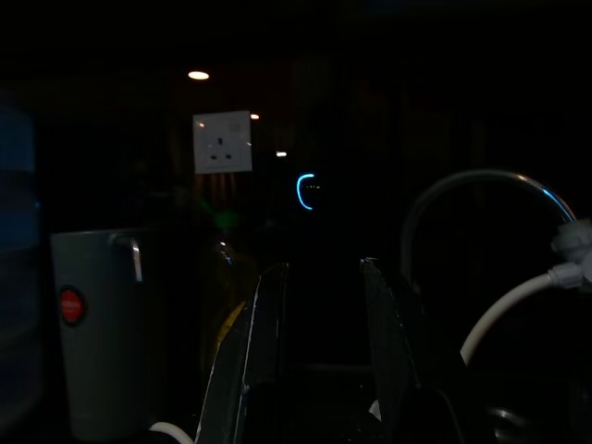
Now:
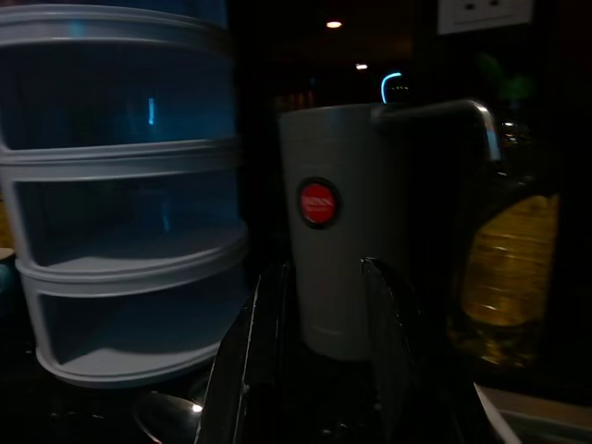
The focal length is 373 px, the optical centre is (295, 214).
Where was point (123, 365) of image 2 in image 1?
out of view
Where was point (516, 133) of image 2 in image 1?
[225, 251]
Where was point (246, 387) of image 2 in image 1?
on the gripper
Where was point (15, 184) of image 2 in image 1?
out of view
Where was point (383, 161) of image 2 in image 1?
[124, 272]
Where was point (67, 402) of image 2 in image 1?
out of view
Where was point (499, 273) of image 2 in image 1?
hidden
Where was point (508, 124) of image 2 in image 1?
[220, 245]
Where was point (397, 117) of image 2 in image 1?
[122, 242]
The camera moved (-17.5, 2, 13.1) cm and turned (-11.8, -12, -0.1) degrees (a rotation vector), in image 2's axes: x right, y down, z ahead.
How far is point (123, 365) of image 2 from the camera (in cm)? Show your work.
Match in image 1: out of view, so can't triangulate
Estimated depth ≈ 34.8 cm
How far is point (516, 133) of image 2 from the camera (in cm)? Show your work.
Match in image 1: (225, 251)
Lens distortion: small
Without the rotation = (225, 251) rotated by (11.8, 12, 0.1) degrees = (304, 174)
Disparity in x = 304 − 516 = -212 px
Pixels from centre = 304 − 295 = 9 px
Depth = (focal length × move right − pixels from centre × move ahead) ÷ disparity = (373 × (-17.5) − 9 × 13.1) ÷ (-212) = (-6527.5 − 117.9) ÷ (-212) = -6645.4 ÷ (-212) = 31.3 cm
